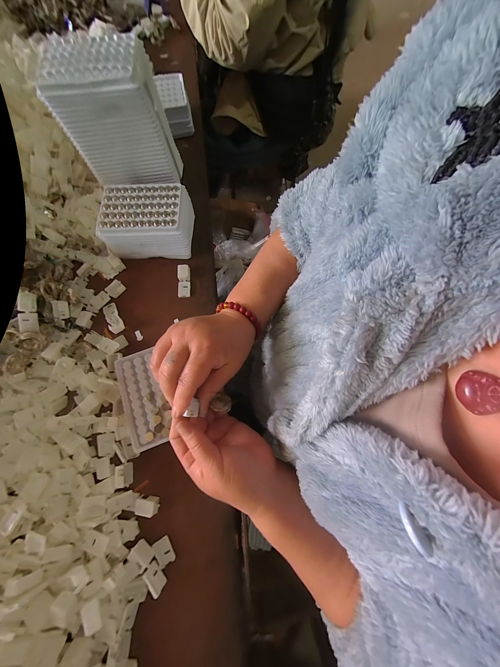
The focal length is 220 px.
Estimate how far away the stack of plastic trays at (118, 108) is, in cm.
33.3
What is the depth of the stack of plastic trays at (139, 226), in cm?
36.0
